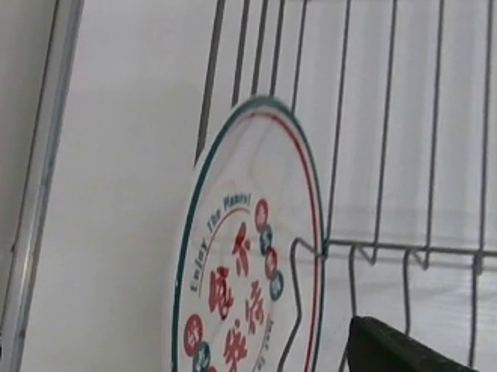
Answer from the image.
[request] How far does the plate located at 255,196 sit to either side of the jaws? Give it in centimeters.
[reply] right by 3.8
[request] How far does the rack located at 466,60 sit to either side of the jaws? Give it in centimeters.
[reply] right by 19.3
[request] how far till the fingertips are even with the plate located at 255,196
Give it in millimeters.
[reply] 126
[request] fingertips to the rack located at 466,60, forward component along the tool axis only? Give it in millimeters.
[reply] 274
